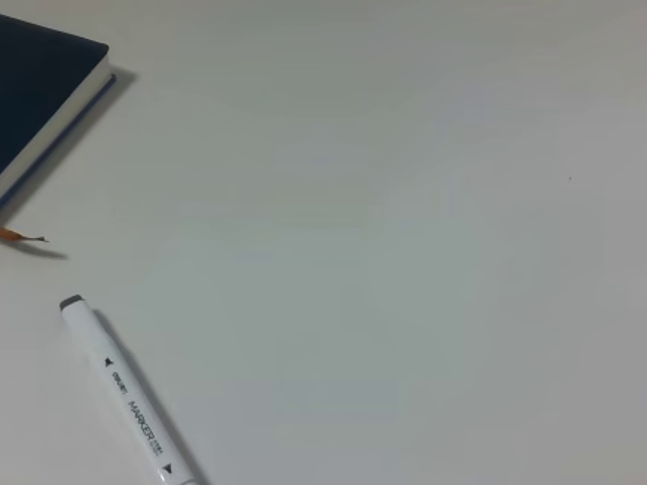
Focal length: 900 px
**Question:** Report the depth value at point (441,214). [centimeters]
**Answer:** I'd say 48.5 cm.

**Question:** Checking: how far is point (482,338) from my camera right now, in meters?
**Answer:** About 0.435 m from the camera.

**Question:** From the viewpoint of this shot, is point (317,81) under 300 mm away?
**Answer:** no

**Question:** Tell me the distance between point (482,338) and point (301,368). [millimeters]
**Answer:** Approximately 88 mm.

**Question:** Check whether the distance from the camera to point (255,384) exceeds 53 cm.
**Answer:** no

